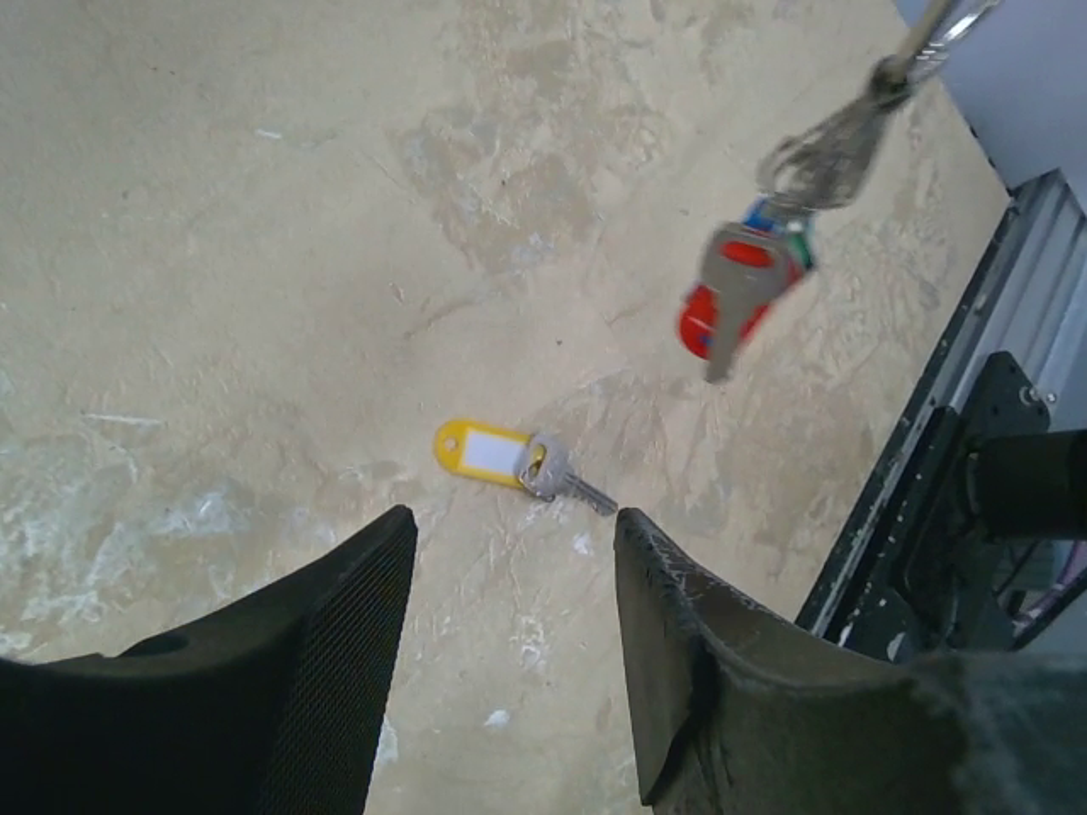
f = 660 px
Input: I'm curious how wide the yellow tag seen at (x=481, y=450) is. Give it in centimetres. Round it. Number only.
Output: 2
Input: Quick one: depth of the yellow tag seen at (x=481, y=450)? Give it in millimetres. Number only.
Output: 265
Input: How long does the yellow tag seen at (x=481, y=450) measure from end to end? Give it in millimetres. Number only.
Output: 35
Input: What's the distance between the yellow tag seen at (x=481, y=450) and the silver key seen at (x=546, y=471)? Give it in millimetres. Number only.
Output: 30
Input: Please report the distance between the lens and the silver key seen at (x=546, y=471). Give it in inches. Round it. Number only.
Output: 11
